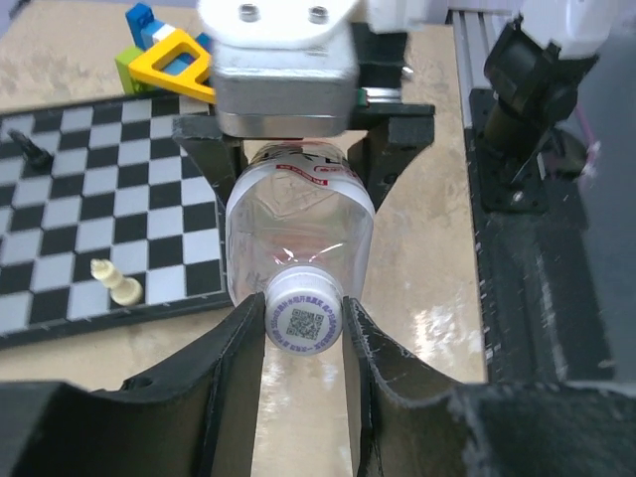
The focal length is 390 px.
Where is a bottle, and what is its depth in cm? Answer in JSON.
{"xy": [299, 211], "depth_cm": 17.7}
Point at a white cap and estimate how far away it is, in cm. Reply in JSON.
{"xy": [303, 295], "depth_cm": 13.7}
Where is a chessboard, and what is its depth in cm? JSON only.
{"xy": [122, 198], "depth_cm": 41.5}
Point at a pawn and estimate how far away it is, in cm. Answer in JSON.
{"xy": [126, 292], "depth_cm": 34.8}
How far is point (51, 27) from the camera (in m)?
0.610
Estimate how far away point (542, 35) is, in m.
0.334
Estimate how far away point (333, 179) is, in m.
0.186
